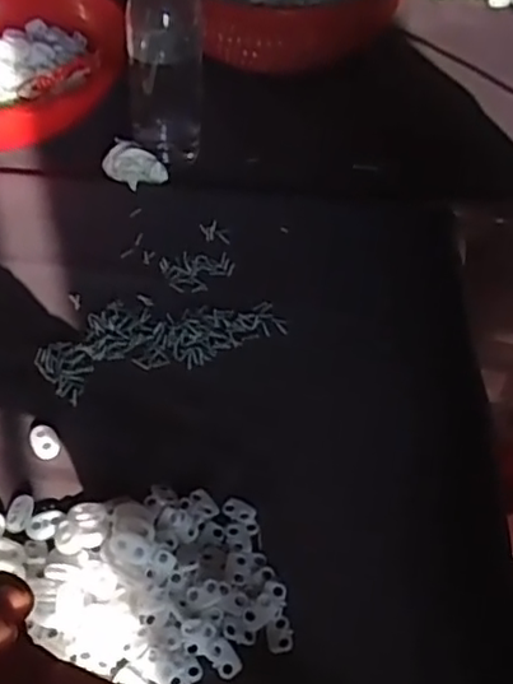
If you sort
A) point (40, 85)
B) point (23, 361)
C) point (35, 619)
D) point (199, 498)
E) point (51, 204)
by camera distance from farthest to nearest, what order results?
point (40, 85) → point (51, 204) → point (23, 361) → point (199, 498) → point (35, 619)

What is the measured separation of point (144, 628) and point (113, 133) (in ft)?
1.36

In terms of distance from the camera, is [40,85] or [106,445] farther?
[40,85]

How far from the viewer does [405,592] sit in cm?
42.3

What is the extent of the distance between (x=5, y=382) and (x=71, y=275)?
98 mm

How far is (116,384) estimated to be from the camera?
19.15 inches

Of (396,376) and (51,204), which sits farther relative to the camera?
(51,204)

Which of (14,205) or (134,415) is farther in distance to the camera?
(14,205)

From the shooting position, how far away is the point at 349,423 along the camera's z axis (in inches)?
19.50

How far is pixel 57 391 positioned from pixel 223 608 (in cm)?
17.5

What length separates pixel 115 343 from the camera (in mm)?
508

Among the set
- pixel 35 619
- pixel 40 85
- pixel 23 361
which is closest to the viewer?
pixel 35 619

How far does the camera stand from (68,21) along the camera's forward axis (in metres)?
0.73

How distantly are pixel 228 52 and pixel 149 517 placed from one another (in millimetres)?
466

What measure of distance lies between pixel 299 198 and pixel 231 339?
0.15m

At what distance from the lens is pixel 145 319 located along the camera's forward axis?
1.717 feet

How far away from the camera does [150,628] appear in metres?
0.38

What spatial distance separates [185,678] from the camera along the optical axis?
1.212 ft

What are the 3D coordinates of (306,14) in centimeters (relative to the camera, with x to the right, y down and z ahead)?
(3.9, -26.9, 65.7)

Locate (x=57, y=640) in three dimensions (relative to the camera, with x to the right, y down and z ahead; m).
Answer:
(-0.098, 0.148, 0.375)

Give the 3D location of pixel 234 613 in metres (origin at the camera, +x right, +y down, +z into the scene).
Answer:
(-0.011, 0.137, 0.390)

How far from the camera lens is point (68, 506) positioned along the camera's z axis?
0.43 m

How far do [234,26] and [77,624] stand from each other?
509 millimetres
